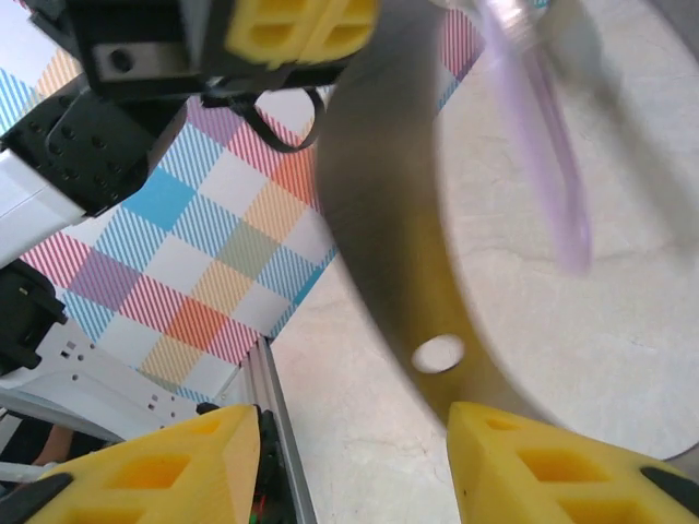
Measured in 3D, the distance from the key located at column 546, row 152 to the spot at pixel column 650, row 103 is 10.1 cm.
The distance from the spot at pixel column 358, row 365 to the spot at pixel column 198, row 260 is 37.9 cm.
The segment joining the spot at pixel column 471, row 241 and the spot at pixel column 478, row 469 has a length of 44.1 cm.
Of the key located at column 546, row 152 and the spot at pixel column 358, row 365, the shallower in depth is the key located at column 546, row 152.
